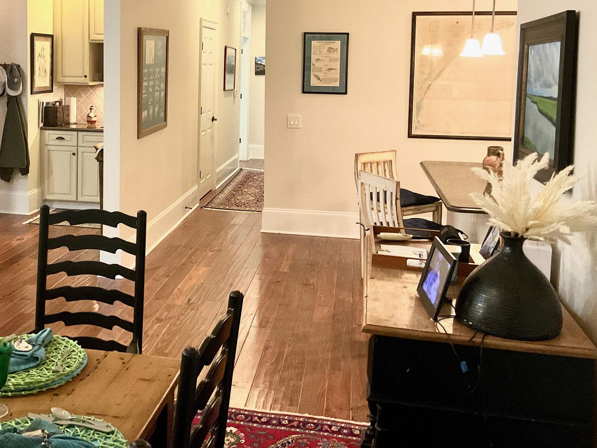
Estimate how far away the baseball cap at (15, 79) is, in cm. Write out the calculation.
Edge pixels: (14, 63), (14, 96)
Real size ≈ 34.1 cm
Size in pixels = 96 − 63 = 33 px
Focal length ≈ 730 px
Distance = focal length × real size / size in pixels = 730 × 34.1 / 33 = 754.3 cm
